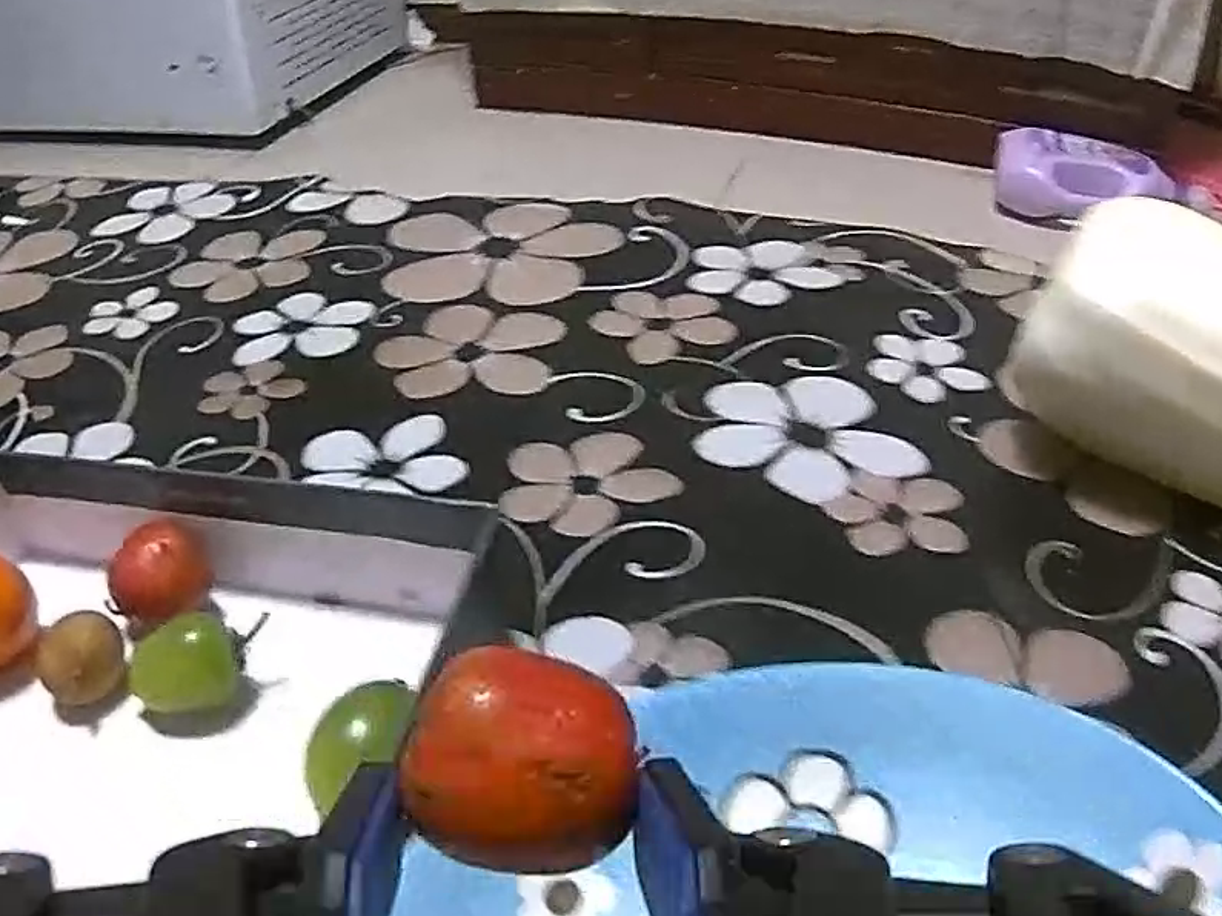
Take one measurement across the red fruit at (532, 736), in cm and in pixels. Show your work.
True size ≈ 2.7 cm
Endpoints: (491, 867), (556, 662)
Size in the image = √((556 − 491)² + (867 − 662)²) = 215 px
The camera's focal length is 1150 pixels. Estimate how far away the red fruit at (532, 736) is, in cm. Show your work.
Depth = focal length × true size ÷ size in the image = 1150 × 2.7 ÷ 215 = 14.4 cm
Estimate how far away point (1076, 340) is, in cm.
31.4
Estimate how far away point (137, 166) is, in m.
1.86
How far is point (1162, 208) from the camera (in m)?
0.31
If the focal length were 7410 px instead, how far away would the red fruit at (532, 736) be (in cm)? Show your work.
Depth = focal length × true size ÷ size in the image = 7410 × 2.7 ÷ 215 = 93.1 cm
